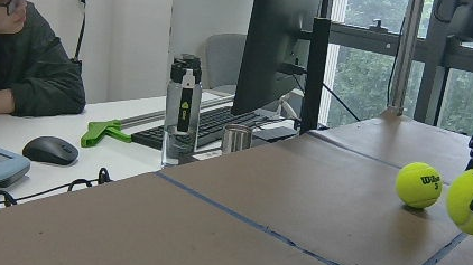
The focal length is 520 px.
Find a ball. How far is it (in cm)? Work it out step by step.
Location: (419, 186)
Edges: (418, 162), (418, 208)
Span in pixels = 208 - 162 = 46 px
True span ~ 6.7 cm
Depth = focal length * true span / span in pixels = 520 * 6.7 / 46 = 75.7 cm
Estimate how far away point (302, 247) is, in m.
0.616
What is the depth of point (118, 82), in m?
2.619
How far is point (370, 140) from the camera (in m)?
1.119
